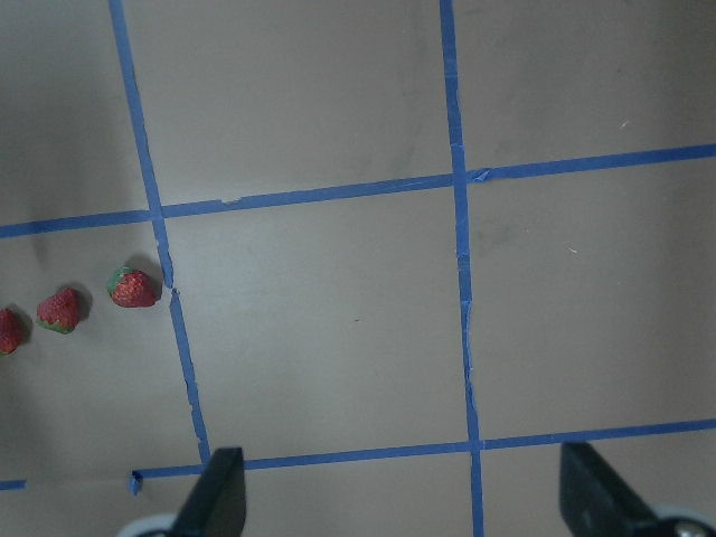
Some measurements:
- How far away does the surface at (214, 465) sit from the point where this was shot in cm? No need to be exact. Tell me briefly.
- It's 13 centimeters away.
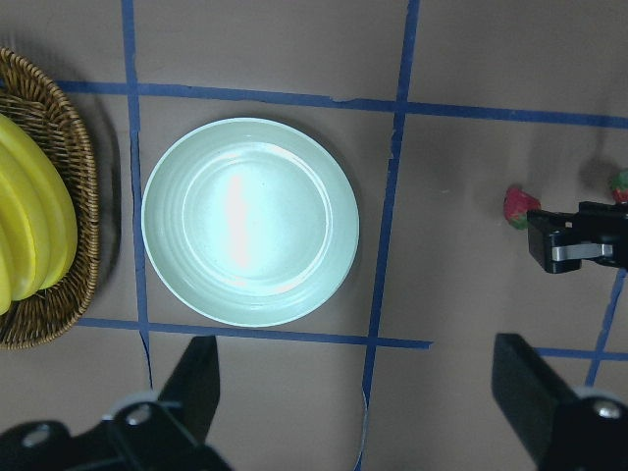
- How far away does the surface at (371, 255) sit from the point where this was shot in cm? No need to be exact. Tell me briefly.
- It's 45 centimeters away.
